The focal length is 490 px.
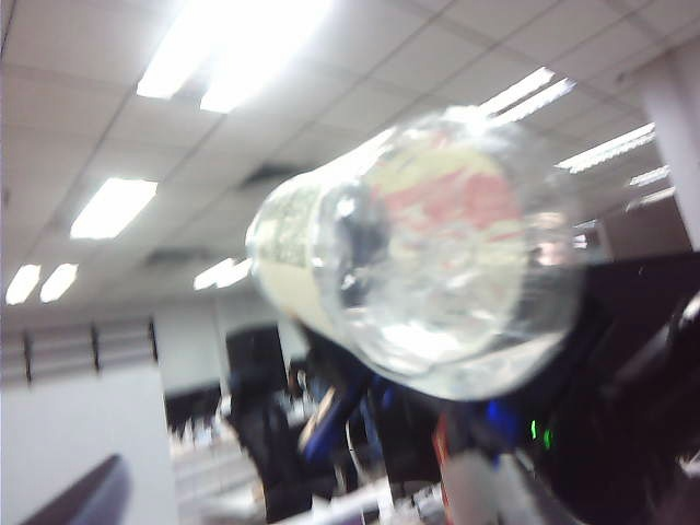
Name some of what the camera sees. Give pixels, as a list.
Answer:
- plastic bottle (438, 264)

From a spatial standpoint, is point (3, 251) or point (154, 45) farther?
point (3, 251)

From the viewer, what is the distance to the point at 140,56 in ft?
7.168

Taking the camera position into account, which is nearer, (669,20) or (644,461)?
(644,461)

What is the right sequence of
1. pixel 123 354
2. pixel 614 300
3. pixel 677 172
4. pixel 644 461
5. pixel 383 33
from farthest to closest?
pixel 123 354 → pixel 677 172 → pixel 383 33 → pixel 614 300 → pixel 644 461

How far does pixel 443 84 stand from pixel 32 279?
4.160m

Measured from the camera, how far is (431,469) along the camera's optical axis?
111.8cm

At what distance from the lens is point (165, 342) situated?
17.608 feet

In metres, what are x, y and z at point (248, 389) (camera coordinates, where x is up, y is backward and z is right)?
(-0.599, -2.356, -0.524)

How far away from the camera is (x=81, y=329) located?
5.296 meters

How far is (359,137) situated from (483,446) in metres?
3.272

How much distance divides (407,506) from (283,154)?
9.005ft

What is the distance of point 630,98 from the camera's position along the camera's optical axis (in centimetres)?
376.2

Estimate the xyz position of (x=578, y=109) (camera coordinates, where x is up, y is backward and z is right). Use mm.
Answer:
(1162, -3770, 1652)

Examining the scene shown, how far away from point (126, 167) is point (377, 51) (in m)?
1.737

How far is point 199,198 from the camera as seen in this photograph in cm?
383.1

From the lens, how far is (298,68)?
2538 mm

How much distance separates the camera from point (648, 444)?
0.900 ft
